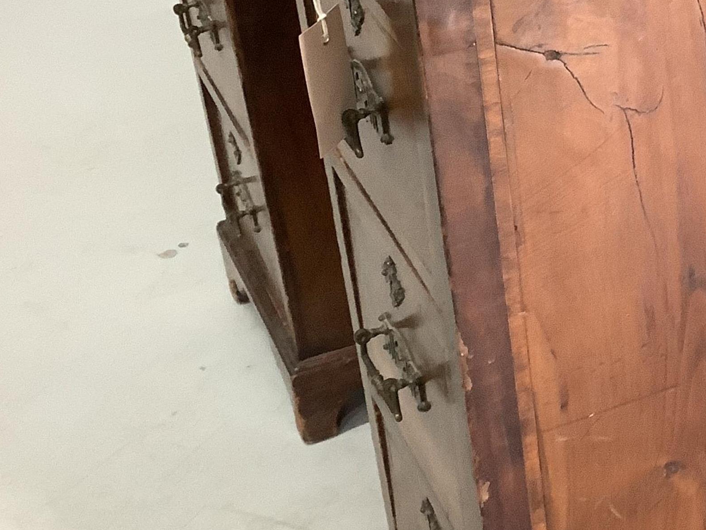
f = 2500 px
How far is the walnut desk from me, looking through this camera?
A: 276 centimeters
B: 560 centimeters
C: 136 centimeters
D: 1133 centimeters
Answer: C: 136 centimeters
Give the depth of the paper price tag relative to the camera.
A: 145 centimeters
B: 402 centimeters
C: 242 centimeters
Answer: A: 145 centimeters
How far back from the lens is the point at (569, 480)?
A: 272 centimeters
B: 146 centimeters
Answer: B: 146 centimeters
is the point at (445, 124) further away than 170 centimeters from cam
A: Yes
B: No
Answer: B: No
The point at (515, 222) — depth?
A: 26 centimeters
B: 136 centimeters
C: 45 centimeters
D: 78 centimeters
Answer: B: 136 centimeters
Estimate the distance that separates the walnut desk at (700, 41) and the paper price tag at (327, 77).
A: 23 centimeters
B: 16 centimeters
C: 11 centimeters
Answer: A: 23 centimeters
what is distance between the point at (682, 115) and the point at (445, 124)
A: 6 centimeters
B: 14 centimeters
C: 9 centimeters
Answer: B: 14 centimeters
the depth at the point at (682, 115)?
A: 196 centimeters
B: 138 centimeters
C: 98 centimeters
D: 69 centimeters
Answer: B: 138 centimeters
